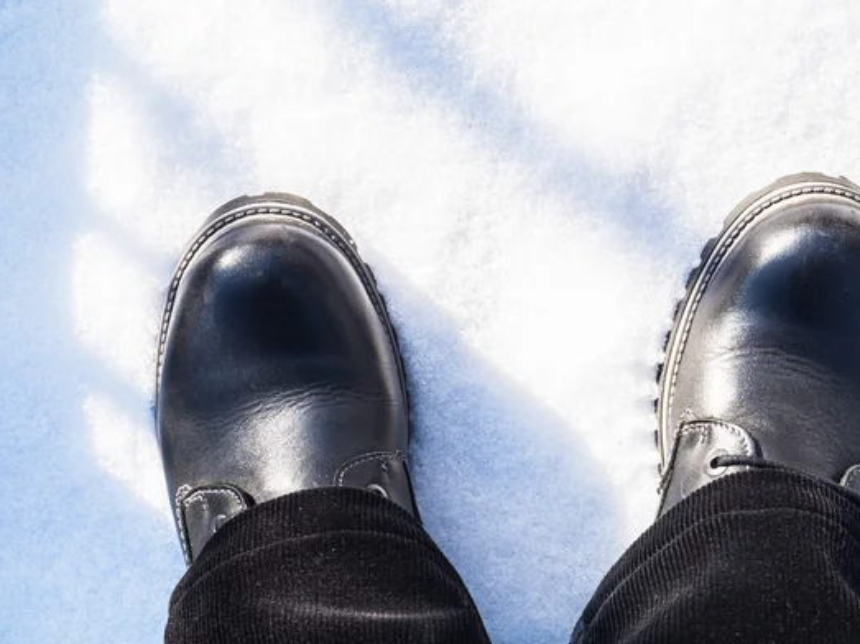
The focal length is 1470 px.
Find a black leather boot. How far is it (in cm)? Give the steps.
Location: (796, 349)
Edge pixels: (780, 467), (823, 178)
Size in the image = √((823 - 780)² + (467 - 178)²) = 292 px
Actual size ≈ 12.5 cm
Depth = focal length · actual size / size in the image = 1470 · 12.5 / 292 = 62.9 cm
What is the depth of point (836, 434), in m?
0.619
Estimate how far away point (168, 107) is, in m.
0.665
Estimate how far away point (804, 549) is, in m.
0.525
